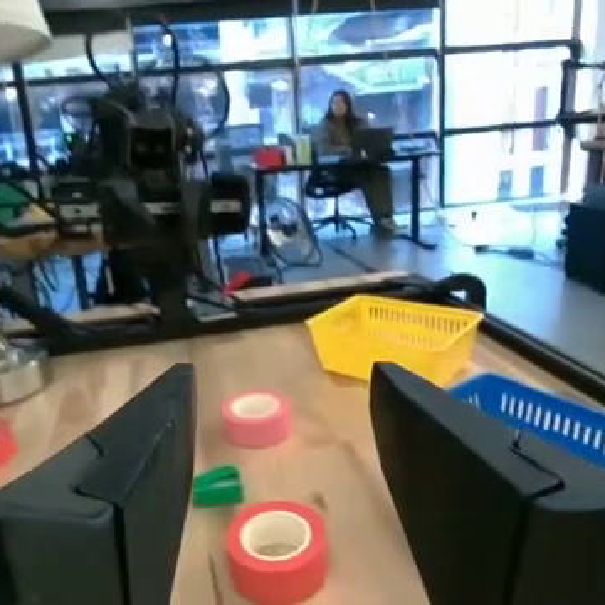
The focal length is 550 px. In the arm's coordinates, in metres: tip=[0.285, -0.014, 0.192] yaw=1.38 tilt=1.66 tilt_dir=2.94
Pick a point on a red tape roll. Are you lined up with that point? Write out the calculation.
Red tape roll: at (274, 538)
Where the gripper would land if lowered vertically: below the picture
Offset right in the picture ≈ -0.013 m
Offset up in the picture ≈ 0.198 m
Picture right, in the arm's axes = (cos(yaw), sin(yaw)) = (cos(1.38), sin(1.38)) = (0.190, 0.982)
Picture up, in the arm's axes = (-sin(yaw), cos(yaw)) = (-0.982, 0.190)
Move = offset right · picture right + offset up · picture up = -0.013 · (0.190, 0.982) + 0.198 · (-0.982, 0.190) = (-0.197, 0.025) m
New position = tip + move = (0.285, -0.014) + (-0.197, 0.025) = (0.088, 0.011) m
Distance to move = √((-0.197)² + 0.025²) = 0.199 m
Lined up (within 0.02 m)? 0.199 ≥ 0.02, so no
